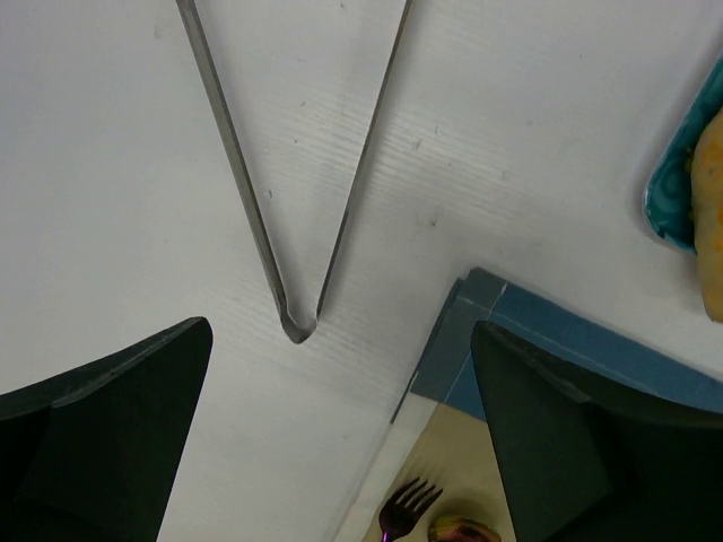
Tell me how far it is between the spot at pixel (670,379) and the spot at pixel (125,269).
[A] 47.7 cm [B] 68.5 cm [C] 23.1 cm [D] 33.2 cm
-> D
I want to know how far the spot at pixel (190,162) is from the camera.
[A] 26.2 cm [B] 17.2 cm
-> A
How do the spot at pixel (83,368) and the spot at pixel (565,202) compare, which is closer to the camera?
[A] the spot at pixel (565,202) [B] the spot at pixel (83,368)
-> B
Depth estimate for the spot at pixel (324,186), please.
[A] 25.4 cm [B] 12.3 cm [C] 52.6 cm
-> A
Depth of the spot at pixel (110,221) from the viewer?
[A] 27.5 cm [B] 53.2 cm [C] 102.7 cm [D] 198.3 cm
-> A
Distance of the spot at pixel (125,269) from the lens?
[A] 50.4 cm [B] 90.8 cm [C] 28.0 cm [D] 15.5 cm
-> C
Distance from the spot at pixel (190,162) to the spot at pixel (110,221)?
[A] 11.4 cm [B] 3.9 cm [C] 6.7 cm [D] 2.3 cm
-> C
